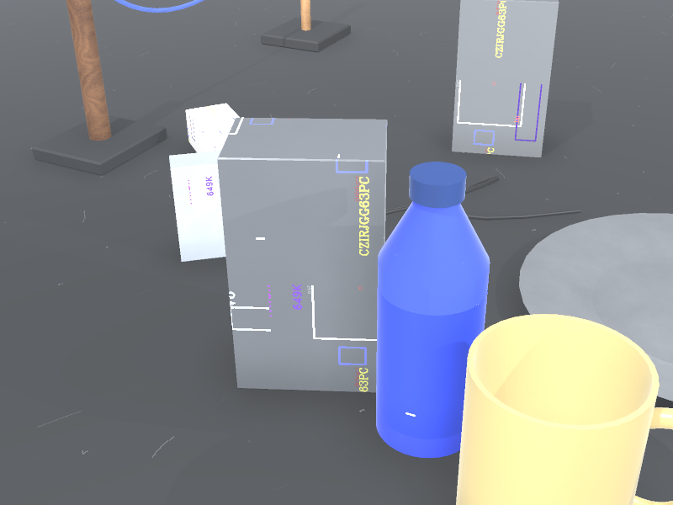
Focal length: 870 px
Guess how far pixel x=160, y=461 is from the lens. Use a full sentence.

Measured from the camera, pixel x=160, y=461 is 0.523 m away.

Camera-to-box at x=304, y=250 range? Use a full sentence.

The distance from the camera to the box at x=304, y=250 comes out to 0.524 m.

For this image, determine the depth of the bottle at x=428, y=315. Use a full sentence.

The range from the camera to the bottle at x=428, y=315 is 0.471 m.

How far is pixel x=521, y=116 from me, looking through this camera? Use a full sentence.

Pixel x=521, y=116 appears at a camera distance of 0.877 m.

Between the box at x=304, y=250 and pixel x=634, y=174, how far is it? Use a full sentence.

The estimated distance from the box at x=304, y=250 to pixel x=634, y=174 is 0.464 m.

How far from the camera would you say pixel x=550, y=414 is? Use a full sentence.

From the lens, pixel x=550, y=414 is about 0.498 m away.

